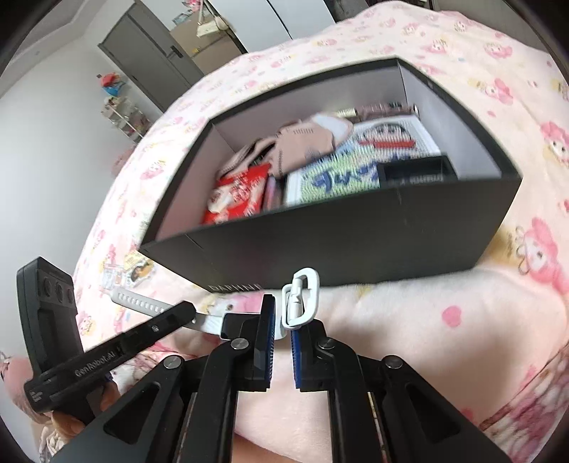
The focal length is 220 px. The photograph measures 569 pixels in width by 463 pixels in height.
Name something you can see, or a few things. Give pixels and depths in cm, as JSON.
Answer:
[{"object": "watch", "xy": [298, 303], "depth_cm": 10.2}, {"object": "red snack packet", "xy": [235, 196], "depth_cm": 24.1}, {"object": "box", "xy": [355, 242], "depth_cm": 11.6}, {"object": "bed cover", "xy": [408, 321], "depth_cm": 12.7}, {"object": "small black case", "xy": [415, 171], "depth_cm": 14.5}]

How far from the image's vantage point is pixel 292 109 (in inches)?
10.33

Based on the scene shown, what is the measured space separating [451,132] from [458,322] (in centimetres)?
15.0

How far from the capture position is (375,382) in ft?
0.212

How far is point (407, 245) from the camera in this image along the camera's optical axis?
0.110 m

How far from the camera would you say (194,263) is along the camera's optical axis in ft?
0.559

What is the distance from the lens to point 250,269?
6.41 inches

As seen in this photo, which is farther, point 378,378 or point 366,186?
point 366,186

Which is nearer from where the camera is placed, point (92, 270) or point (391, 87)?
point (391, 87)

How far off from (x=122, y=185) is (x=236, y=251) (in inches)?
33.08

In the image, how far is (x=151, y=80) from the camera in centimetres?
178.5

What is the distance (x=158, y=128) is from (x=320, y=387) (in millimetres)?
1197

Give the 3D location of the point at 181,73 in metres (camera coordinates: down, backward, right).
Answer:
(-1.972, -1.783, -1.154)

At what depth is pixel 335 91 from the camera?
0.755ft

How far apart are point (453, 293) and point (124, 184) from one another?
94.2 centimetres

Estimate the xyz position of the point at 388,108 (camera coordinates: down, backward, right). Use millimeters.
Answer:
(-168, -211, 133)

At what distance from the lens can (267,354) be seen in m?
0.080

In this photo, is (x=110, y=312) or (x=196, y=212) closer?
(x=196, y=212)
